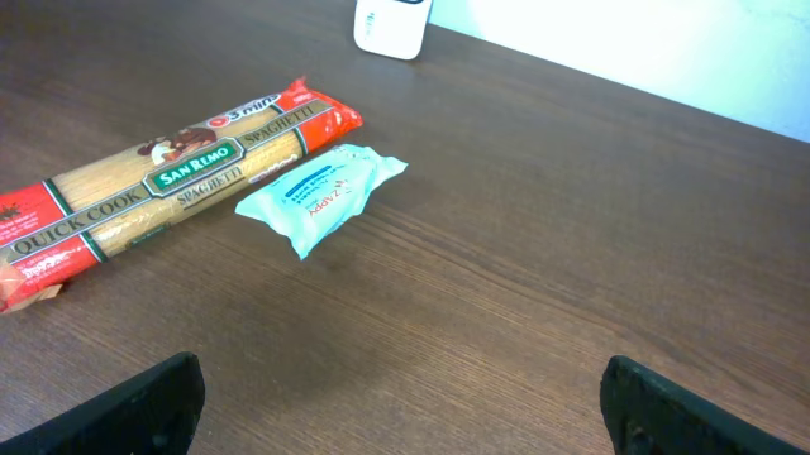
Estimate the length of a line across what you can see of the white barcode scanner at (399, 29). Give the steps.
Actual span: about 9.1 cm
Endpoints: (355, 29), (424, 29)
Span in the image = 424 - 355 = 69 px
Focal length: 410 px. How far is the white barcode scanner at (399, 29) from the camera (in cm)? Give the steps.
Distance from the camera = focal length * actual span / span in the image = 410 * 9.1 / 69 = 54.1 cm
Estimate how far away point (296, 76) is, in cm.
49.6
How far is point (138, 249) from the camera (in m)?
0.313
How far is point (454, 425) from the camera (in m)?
0.261
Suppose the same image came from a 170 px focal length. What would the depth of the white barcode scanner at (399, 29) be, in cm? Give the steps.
Distance from the camera = focal length * actual span / span in the image = 170 * 9.1 / 69 = 22.4 cm
